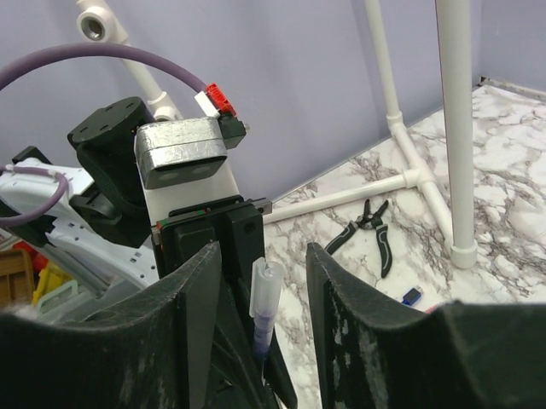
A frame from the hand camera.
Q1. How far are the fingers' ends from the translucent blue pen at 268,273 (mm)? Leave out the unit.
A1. 10

